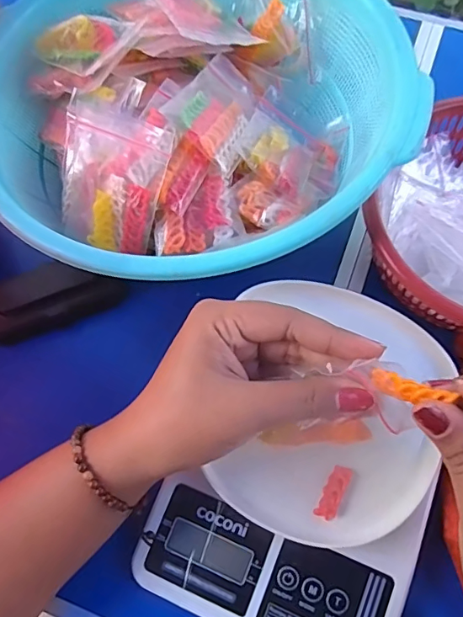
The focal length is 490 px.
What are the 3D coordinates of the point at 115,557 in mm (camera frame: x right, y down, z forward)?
(-73, 158, 298)

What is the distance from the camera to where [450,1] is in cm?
97.8

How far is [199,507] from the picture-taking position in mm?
302

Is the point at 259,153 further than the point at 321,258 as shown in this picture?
No

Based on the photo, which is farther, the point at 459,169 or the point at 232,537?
the point at 459,169

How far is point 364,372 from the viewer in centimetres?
22.9

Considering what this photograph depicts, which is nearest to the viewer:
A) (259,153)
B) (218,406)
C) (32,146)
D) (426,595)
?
(218,406)

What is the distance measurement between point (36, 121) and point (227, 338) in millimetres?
277

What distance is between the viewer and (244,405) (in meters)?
0.23

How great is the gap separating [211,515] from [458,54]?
19.04 inches

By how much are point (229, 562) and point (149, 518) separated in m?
0.06

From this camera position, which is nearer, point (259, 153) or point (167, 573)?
point (167, 573)

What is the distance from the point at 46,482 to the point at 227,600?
13.3cm

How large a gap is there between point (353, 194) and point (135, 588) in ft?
0.91

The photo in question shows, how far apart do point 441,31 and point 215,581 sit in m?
0.52

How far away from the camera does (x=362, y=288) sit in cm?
38.4

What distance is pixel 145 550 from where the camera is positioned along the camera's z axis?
299 mm

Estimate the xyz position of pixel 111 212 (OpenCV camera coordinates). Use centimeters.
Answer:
(-7.9, -6.3, 32.2)

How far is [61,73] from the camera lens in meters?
0.37

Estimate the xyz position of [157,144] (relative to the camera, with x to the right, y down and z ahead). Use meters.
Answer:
(-0.049, -0.108, 0.328)

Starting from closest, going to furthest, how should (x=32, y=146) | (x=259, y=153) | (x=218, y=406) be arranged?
(x=218, y=406) → (x=259, y=153) → (x=32, y=146)

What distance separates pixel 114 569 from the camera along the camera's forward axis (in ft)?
0.97

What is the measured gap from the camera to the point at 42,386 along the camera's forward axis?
372mm
